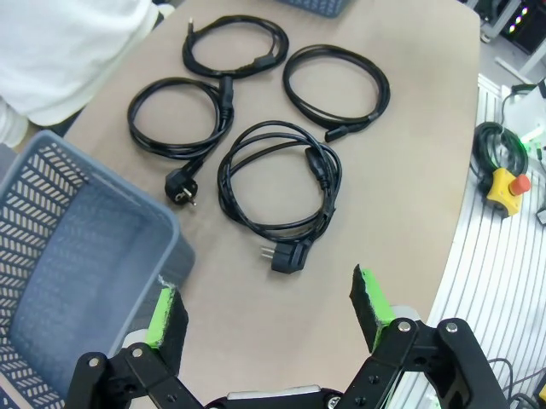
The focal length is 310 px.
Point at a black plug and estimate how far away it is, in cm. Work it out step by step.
Position in the image: (288, 256)
Edge pixels: (286, 243), (290, 272)
Size in pixels = √((290 - 286)² + (272 - 243)²) = 29 px
Real size ≈ 3.4 cm
Distance from the camera = focal length · real size / size in pixels = 310 · 3.4 / 29 = 36.3 cm
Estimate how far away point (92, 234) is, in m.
0.362
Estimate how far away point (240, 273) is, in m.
0.362
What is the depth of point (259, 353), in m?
0.335
